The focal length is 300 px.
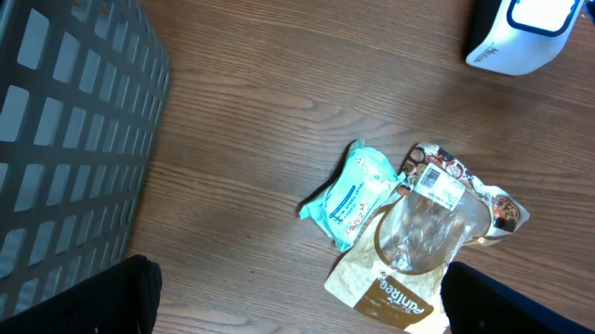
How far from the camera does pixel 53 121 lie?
0.562ft

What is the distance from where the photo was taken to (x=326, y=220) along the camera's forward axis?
1.166ft

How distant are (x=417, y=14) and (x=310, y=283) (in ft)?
1.250

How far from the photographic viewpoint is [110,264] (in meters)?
0.316

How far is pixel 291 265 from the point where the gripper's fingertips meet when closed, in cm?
29.8

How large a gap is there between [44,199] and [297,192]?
253 mm

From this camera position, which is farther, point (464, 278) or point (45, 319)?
point (464, 278)

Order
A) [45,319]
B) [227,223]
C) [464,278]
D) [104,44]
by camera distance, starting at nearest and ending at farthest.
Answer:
[45,319] < [464,278] < [104,44] < [227,223]

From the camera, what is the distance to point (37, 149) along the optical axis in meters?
0.164

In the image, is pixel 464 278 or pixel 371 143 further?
pixel 371 143

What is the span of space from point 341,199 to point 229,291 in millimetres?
181

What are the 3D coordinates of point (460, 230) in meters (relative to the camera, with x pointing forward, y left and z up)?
(0.355, -0.191, -0.074)

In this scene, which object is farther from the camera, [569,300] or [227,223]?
[569,300]

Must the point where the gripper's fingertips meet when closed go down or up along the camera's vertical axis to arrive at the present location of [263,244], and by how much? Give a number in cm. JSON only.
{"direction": "down", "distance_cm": 6.2}

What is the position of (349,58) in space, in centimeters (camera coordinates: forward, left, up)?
(39.3, -6.5, 14.3)

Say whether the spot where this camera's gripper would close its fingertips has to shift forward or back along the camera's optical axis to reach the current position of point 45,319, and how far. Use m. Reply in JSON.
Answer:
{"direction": "back", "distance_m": 0.038}

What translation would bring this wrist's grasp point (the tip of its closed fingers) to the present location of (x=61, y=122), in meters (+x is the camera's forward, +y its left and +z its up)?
(0.084, 0.141, 0.062)

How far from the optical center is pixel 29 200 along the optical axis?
16.7 cm

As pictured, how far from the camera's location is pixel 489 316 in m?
0.074

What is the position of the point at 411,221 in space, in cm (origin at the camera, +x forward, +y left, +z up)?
(36.9, -13.7, -6.5)

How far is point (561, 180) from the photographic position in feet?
1.338

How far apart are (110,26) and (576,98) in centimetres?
55.4

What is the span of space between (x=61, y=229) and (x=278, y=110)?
0.829 ft

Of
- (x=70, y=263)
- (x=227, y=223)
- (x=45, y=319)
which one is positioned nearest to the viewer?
(x=45, y=319)

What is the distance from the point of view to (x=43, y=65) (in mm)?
153

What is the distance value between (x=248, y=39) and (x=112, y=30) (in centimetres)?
19.8

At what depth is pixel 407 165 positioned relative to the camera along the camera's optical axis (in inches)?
15.47
